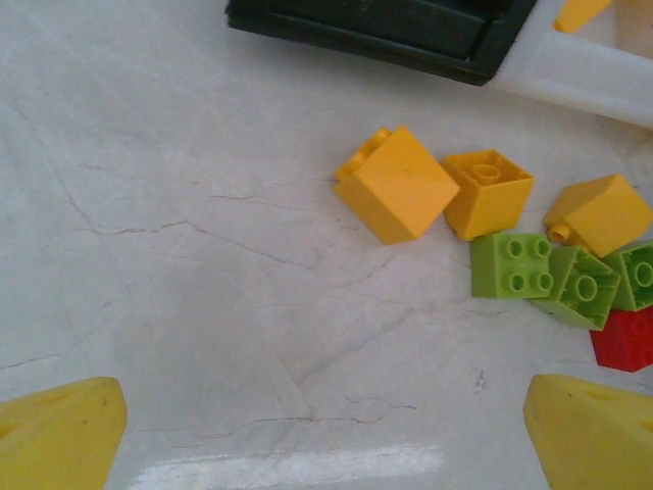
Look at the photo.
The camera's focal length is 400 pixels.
Give the distance from the end effector fingertips to the lime green lego seen at [508, 260]. Give it in inches. Number only.
5
Which way should you move, and how far in each direction, so you point directly at the yellow brick seen at [488, 204], in inches? Number only. Use signs: + is right and down.
+3, +0
How far must the fingertips go to be at the red lego seen at [624, 344], in inches? Number only.
8
Along the direction of approach, how far does the yellow brick seen at [488, 204] lie ahead of the tips, in inches? Number only.
4
